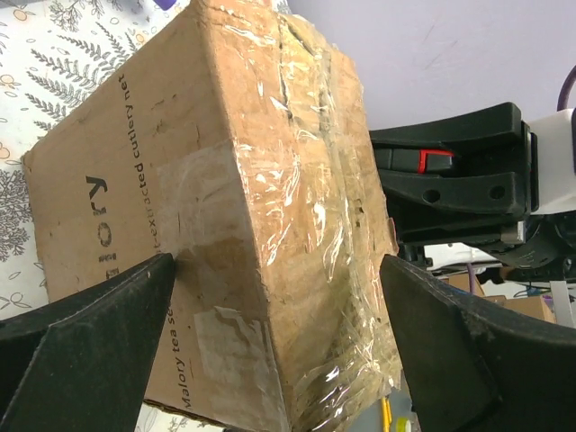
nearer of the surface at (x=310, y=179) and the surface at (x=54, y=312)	The surface at (x=54, y=312)
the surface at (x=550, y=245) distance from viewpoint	10.1 inches
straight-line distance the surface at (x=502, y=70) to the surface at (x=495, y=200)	21.2 inches
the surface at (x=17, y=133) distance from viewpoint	9.9 inches
